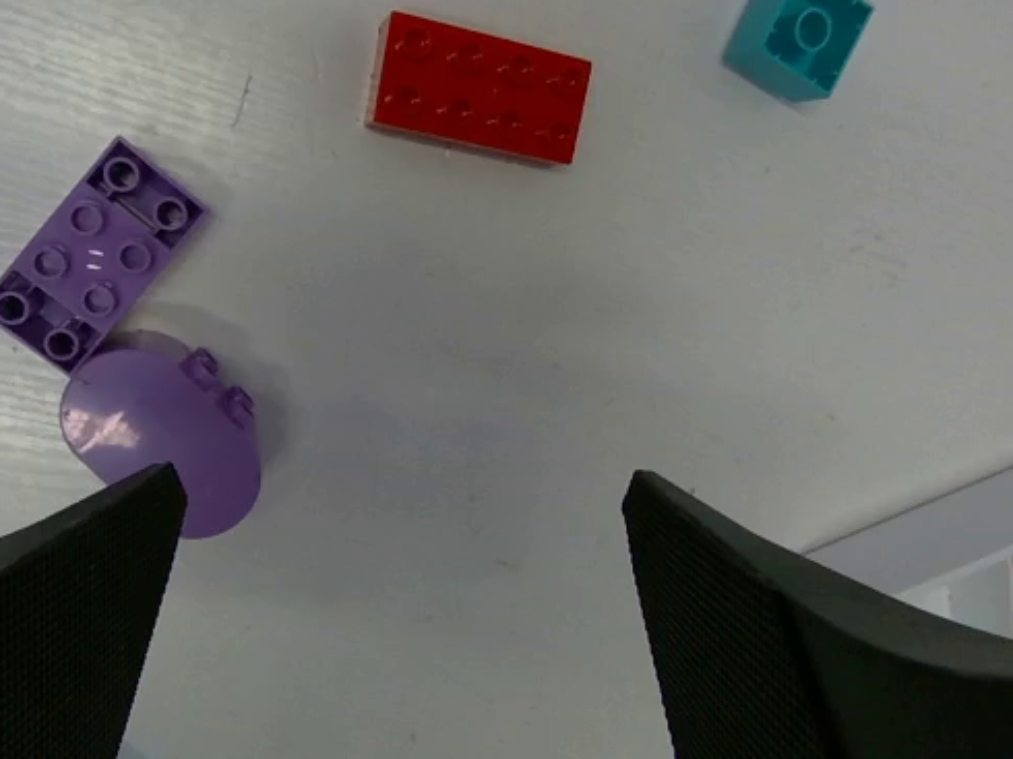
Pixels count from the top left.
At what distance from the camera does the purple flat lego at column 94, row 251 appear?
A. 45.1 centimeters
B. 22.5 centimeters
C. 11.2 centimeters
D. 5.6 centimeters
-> B
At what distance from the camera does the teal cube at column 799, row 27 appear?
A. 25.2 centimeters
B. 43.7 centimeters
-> A
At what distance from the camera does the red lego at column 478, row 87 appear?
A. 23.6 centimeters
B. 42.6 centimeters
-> A
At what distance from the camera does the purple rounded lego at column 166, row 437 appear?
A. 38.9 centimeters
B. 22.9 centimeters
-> B
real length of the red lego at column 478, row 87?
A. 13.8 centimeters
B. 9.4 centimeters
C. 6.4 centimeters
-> C
